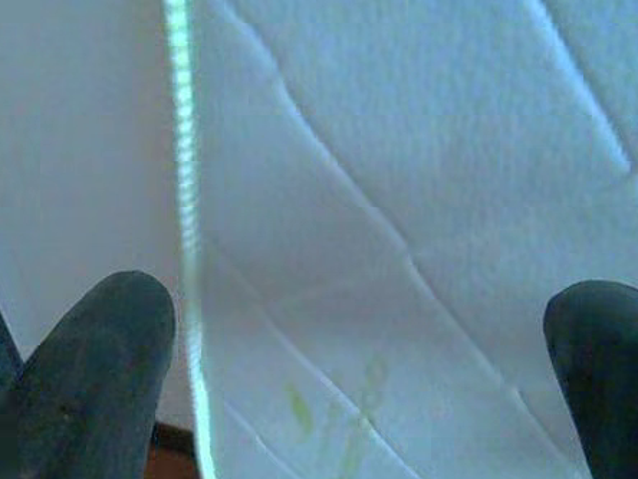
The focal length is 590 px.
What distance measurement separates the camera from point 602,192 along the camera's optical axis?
225mm

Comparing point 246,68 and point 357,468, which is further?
point 357,468

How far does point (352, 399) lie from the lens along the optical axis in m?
0.347

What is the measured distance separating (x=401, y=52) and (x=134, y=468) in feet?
0.602

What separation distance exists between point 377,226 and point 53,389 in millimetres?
219

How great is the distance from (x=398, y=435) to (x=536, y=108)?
217mm

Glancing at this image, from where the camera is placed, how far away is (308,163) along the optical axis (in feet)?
0.879

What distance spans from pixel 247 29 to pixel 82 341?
0.192 meters

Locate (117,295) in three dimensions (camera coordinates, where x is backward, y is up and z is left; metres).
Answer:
(-0.086, -0.008, 0.030)

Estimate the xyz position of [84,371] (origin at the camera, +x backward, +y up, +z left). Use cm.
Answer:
(-6.8, -1.6, 2.8)

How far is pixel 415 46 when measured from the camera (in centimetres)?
21.9

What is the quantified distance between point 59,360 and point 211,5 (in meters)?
0.200

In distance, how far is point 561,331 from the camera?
0.095 metres

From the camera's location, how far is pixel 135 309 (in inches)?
3.35

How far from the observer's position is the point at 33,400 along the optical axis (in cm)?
6.3

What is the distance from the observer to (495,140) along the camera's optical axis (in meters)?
0.229

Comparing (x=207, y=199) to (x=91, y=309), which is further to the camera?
(x=207, y=199)

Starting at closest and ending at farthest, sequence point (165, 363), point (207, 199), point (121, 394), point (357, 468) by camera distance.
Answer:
point (121, 394) < point (165, 363) < point (207, 199) < point (357, 468)

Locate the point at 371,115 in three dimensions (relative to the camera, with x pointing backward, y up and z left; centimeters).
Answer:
(-24.3, 5.0, -2.1)

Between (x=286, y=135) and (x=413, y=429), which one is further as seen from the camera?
(x=413, y=429)

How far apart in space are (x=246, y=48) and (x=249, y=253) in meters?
0.112

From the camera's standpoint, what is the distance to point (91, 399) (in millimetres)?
65

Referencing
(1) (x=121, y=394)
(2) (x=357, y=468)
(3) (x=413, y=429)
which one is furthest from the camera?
(2) (x=357, y=468)
